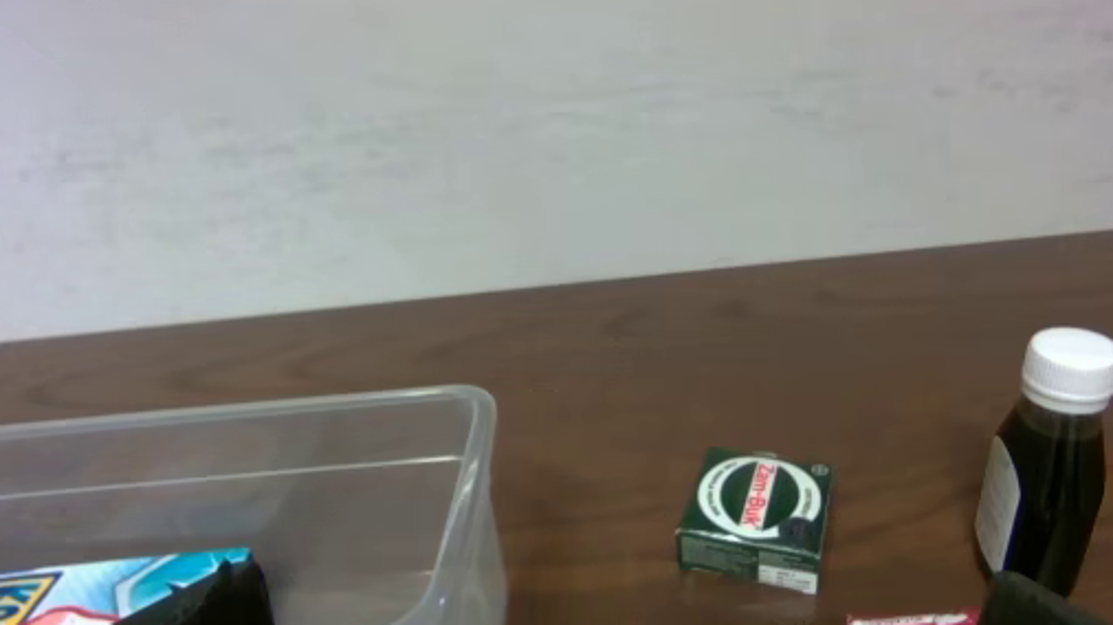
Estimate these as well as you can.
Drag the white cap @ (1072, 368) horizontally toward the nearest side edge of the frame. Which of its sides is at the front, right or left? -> Right
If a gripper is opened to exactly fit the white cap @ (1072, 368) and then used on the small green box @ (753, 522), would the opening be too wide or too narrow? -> Too narrow
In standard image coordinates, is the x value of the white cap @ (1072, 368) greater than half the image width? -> Yes
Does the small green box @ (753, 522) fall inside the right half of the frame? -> Yes
